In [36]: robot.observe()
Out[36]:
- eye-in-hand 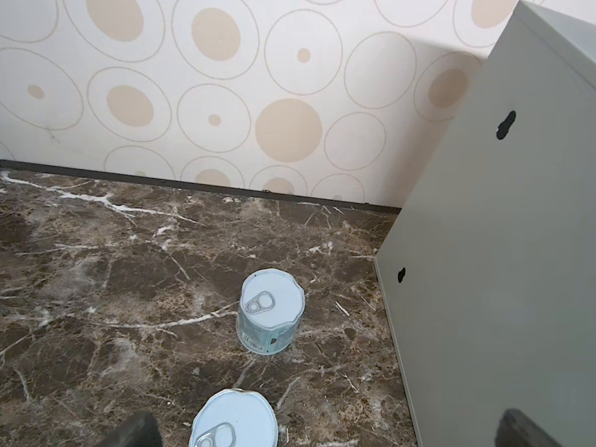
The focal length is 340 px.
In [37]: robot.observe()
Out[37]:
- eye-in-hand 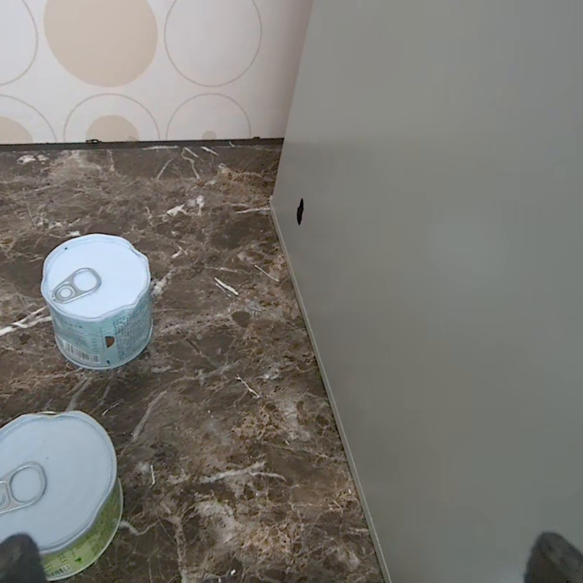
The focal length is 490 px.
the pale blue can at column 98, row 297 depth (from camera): 33.9 centimetres
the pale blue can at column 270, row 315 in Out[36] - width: 7.0 centimetres
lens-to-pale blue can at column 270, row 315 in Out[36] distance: 37.4 centimetres
